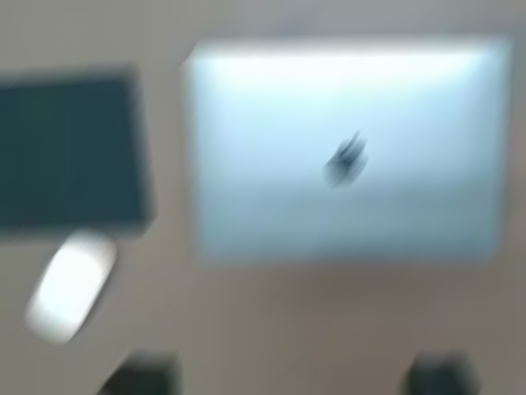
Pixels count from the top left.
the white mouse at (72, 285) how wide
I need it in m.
0.060
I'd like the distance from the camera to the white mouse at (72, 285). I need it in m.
0.562
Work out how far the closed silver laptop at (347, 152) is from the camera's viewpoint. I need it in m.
0.531
